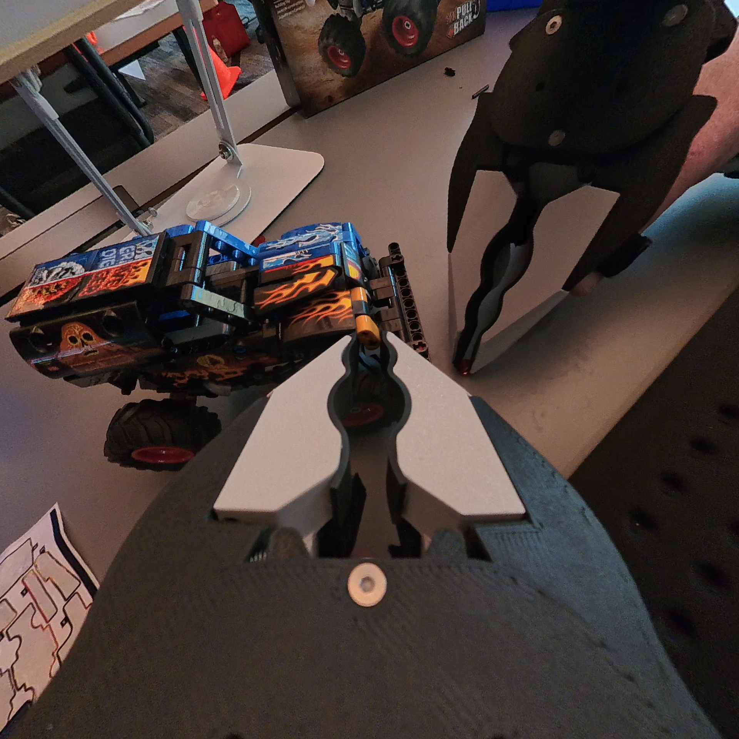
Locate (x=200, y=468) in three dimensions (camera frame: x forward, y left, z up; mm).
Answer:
(73, 40, -23)

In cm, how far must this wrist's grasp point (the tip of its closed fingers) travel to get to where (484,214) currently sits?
8.6

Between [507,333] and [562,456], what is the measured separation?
0.227 feet

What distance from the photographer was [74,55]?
0.896 meters

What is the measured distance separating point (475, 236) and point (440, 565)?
0.511ft

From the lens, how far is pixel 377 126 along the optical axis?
0.358 metres

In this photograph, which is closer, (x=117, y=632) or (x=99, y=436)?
(x=117, y=632)

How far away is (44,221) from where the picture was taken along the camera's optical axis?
1.417 ft

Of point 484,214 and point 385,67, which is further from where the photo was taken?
point 385,67

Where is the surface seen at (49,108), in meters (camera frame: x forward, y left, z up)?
(0.203, 0.209, 0.171)

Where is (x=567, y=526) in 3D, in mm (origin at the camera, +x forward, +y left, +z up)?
(61, -39, -31)

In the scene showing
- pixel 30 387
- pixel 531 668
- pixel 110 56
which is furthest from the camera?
pixel 110 56

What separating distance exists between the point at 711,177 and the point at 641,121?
184mm

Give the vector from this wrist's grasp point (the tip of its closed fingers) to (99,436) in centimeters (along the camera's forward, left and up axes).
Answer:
(7.9, 20.2, -6.5)

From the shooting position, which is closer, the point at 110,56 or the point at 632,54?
the point at 632,54

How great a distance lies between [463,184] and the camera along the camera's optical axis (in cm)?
16.1

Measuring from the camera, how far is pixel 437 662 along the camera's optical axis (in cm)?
4.2

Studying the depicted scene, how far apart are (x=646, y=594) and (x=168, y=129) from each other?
11.438 ft

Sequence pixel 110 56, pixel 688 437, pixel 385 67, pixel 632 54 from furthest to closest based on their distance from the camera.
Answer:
pixel 110 56, pixel 385 67, pixel 688 437, pixel 632 54

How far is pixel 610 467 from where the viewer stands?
0.141 m

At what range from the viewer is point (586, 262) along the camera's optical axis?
0.134 meters

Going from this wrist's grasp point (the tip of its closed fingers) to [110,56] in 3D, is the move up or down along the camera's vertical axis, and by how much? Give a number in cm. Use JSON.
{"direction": "up", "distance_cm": 110.1}

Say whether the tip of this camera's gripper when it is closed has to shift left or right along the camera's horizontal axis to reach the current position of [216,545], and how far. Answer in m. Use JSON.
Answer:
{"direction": "left", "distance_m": 0.029}

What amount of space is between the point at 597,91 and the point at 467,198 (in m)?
0.058

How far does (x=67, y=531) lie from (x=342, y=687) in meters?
0.258

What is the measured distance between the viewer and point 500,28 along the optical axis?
0.406 meters

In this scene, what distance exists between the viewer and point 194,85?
110.14 inches
